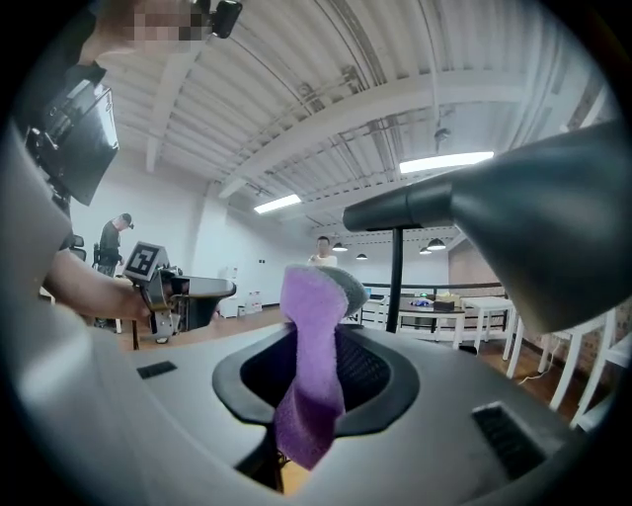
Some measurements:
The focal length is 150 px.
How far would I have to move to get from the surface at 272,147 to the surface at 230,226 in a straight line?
7.4 ft
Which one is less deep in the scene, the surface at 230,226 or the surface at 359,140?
the surface at 359,140
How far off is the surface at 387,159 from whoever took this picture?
6.8 ft
